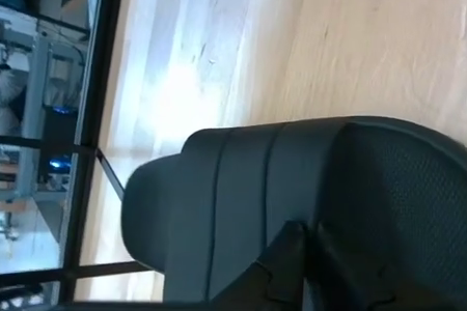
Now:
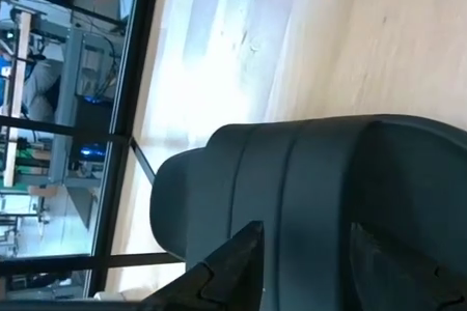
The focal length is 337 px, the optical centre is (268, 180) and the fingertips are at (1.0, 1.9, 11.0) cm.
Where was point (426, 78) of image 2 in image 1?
[361, 87]
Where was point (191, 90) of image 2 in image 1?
[155, 100]
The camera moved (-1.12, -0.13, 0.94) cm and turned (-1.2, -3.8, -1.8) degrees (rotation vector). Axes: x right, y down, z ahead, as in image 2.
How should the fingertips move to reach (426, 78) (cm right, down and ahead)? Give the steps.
Match in image 1: (361, 87)
Lens distortion: small
Without the rotation = (361, 87) rotated by (1.2, 3.8, 1.8) degrees = (389, 81)
Disparity in x = 389 - 426 = -37 px
Pixels from centre = 389 - 268 = 121 px
Depth = (focal length * move right - pixels from centre * move ahead) / disparity = (337 * (-1.12) - 121 * 0.94) / (-37) = (-377.44 - 113.74) / (-37) = -491.18 / (-37) = 13.3 cm
Right of the camera = (x - centre x) * depth / focal length = (426 - 268) * 13.3 / 337 = 6.2 cm
Down from the camera = (y - centre y) * depth / focal length = (78 - 180) * 13.3 / 337 = -4.0 cm
Offset = (right, down, depth) - fingertips = (6.2, -4.0, 13.3) - (1.0, 1.9, 11.0) = (5.2, -5.9, 2.3) cm
If I closed now, would that point be between the fingertips? no
